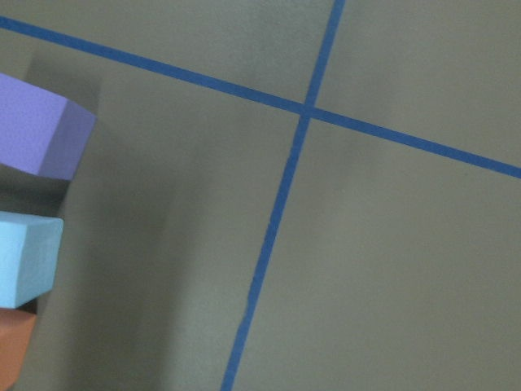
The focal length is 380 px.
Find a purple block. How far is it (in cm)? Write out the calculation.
Position in the image: (45, 129)
Endpoints: (20, 169), (49, 92)
Size in pixels = sqrt((49 - 20)**2 + (169 - 92)**2) = 82 px
Real size ~ 5.9 cm
Depth = focal length * real size / size in pixels = 380 * 5.9 / 82 = 27.3 cm
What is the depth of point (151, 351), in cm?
33.3
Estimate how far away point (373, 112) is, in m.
0.35
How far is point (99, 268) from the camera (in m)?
0.33
